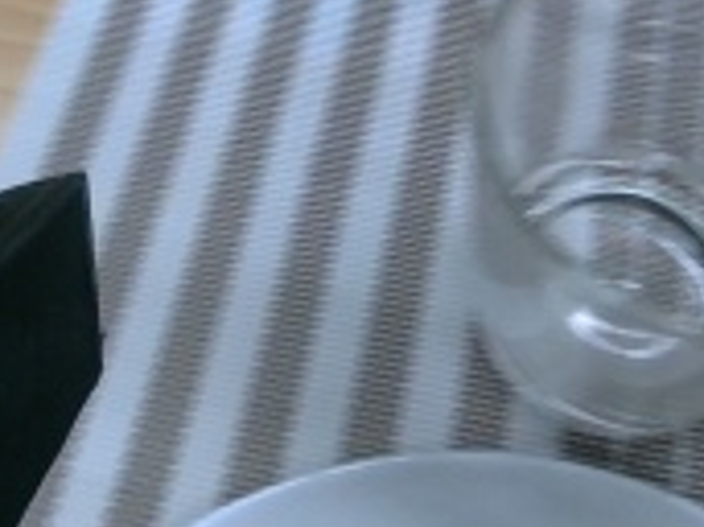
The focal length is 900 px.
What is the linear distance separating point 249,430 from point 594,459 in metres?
0.074

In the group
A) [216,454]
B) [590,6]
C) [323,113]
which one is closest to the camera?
[590,6]

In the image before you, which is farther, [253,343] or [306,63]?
[306,63]

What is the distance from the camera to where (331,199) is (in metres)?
0.218

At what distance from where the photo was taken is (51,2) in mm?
249

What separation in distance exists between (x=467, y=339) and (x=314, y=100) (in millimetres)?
74

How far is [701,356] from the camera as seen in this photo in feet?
0.441

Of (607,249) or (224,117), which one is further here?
(224,117)

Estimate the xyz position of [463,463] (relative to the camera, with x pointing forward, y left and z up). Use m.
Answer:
(0.168, -0.020, -0.036)

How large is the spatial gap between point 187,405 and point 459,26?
11.9 cm

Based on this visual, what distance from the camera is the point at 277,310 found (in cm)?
20.8

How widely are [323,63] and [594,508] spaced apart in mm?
130

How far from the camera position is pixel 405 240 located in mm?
212

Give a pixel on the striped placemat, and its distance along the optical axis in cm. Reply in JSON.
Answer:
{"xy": [314, 104], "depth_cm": 22.8}

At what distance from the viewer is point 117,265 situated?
0.709 feet

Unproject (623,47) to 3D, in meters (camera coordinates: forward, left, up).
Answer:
(0.173, -0.054, 0.043)

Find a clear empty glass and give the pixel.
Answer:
(701, 187)

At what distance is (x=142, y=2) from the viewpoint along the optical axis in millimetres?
246

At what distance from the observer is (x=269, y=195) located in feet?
0.720
